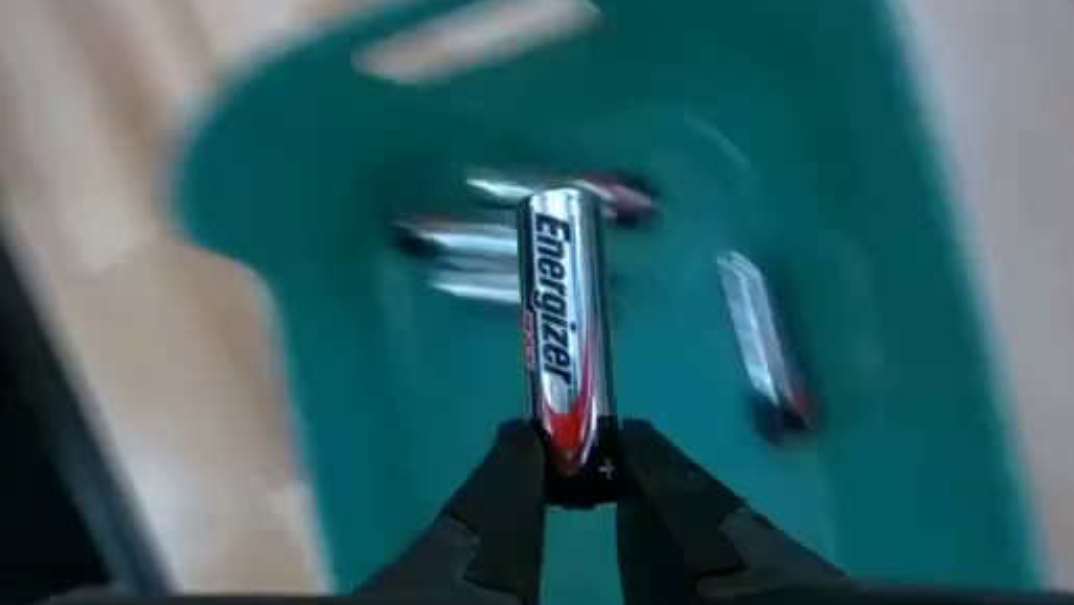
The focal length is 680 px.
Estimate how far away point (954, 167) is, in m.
0.176
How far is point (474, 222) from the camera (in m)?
0.208
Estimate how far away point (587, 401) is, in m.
0.098
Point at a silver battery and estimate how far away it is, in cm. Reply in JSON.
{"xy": [783, 403], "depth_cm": 18.3}
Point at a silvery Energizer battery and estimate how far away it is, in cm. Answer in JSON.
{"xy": [564, 307], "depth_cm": 10.0}
